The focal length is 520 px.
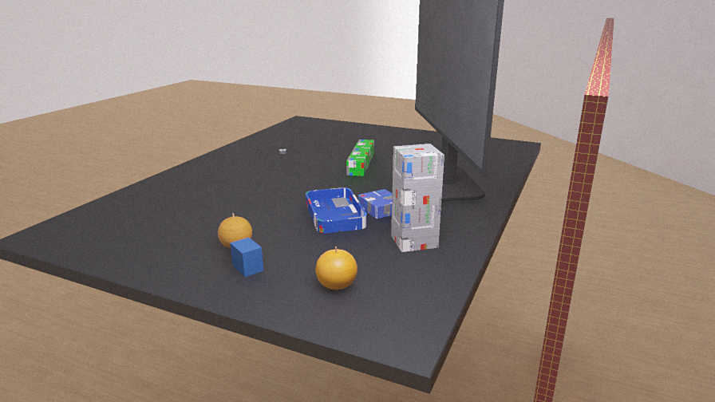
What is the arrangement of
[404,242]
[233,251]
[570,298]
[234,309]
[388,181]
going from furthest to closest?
[388,181]
[404,242]
[233,251]
[234,309]
[570,298]

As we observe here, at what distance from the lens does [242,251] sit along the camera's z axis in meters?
0.898

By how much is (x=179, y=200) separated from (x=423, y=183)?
0.613 metres

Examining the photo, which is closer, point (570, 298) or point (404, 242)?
point (570, 298)

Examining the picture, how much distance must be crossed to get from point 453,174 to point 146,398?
1.187 metres

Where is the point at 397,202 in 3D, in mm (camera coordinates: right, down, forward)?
(76, 2, 986)

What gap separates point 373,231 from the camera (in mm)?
1074

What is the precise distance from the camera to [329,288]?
0.856m

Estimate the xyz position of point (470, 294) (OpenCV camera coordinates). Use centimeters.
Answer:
(18.7, 15.5, 86.2)

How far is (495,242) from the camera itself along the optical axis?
103.8cm

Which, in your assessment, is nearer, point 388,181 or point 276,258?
point 276,258

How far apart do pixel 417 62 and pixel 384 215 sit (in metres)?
0.553

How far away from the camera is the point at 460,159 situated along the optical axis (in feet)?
4.941

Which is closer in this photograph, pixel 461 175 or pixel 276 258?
pixel 276 258

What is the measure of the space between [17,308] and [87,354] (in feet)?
1.660

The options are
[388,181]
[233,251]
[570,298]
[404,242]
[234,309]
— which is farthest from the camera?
[388,181]

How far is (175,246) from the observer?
1.018 metres

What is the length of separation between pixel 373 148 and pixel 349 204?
38.2 cm

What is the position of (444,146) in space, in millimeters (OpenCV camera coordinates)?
(216, -135, 1287)

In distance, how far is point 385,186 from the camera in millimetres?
1313

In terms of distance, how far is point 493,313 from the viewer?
6.735 feet

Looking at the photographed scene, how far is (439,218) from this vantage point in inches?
38.64

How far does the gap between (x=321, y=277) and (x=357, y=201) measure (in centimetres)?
33.6
